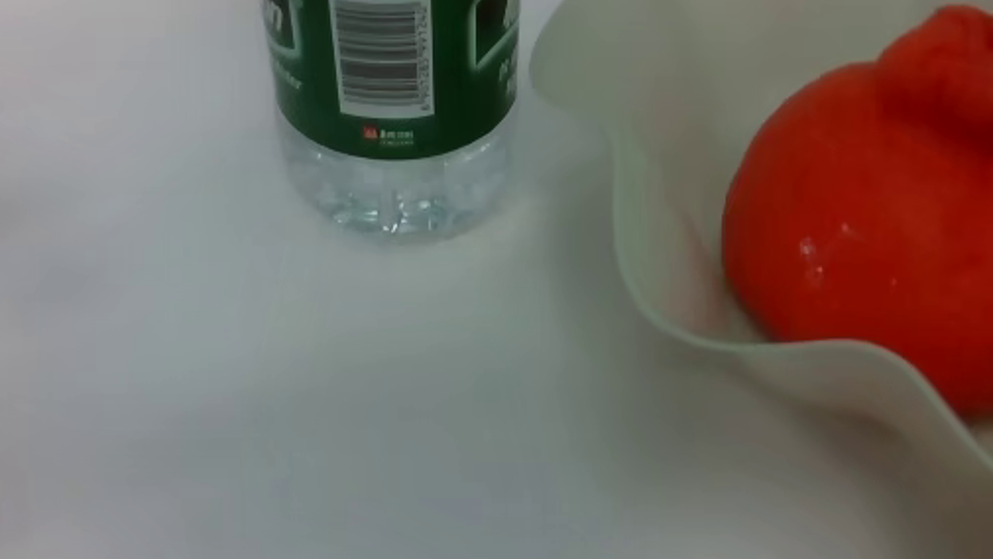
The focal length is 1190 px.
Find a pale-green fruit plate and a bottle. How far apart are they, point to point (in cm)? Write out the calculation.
Pale-green fruit plate: pixel (661, 290), depth ~ 22.8 cm
Bottle: pixel (386, 16), depth ~ 24.8 cm
Offset across the image ~ 7.9 cm
Depth offset = 24.8 - 22.8 = 2.0 cm
Total distance = sqrt(offset across the image**2 + depth offset**2) = sqrt(7.9**2 + 2.0**2) = 8.1 cm
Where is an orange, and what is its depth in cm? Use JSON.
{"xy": [917, 231], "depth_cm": 23.8}
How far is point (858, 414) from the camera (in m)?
0.256
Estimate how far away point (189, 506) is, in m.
0.246
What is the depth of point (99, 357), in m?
0.272
